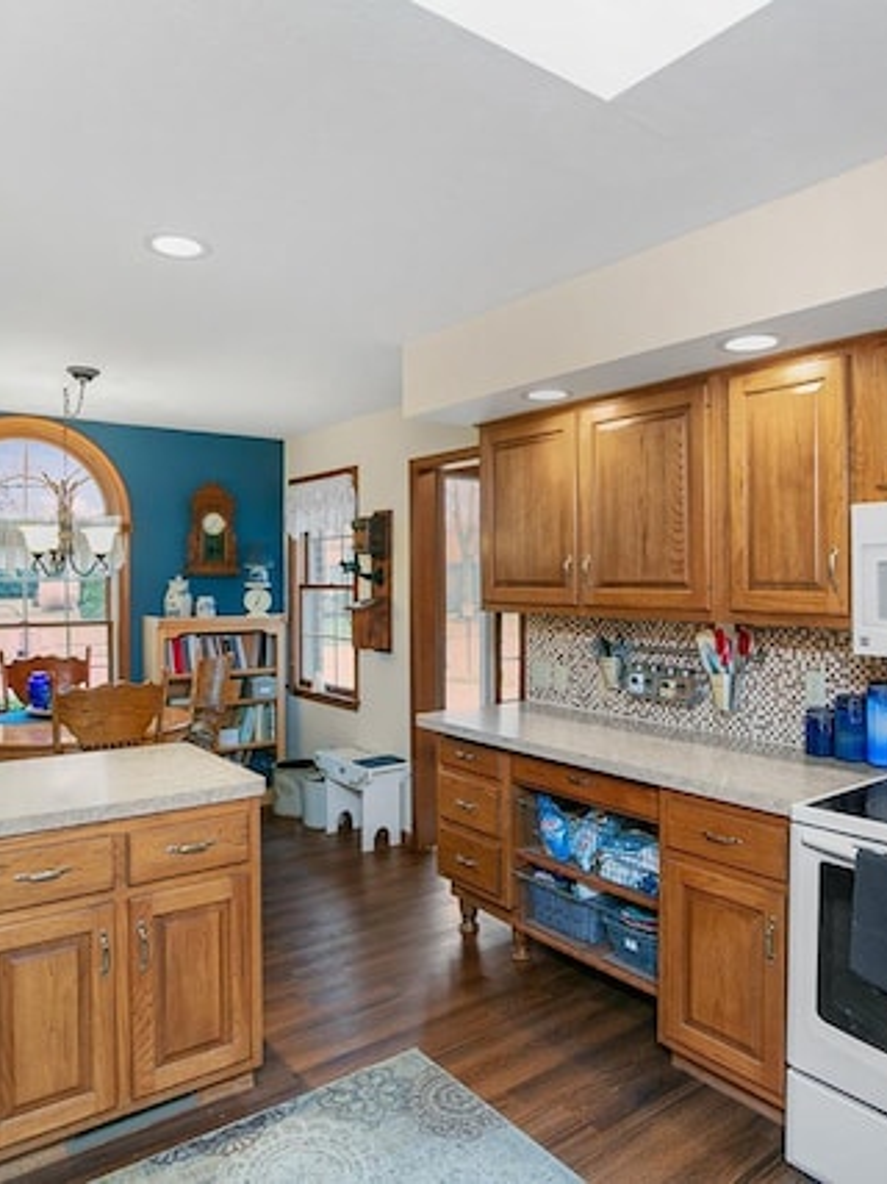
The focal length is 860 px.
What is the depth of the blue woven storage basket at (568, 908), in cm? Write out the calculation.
Edge pixels: (524, 894), (602, 922)
Real size ≈ 30.0 cm
Apparent size = sqrt((602 - 524)^2 + (922 - 894)^2) = 83 px
Distance = focal length * real size / apparent size = 860 * 30.0 / 83 = 310.8 cm
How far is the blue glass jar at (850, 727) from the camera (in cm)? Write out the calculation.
Edge pixels: (850, 694), (850, 762)
Real size ≈ 21.1 cm
Apparent size = 762 - 694 = 68 px
Distance = focal length * real size / apparent size = 860 * 21.1 / 68 = 266.9 cm
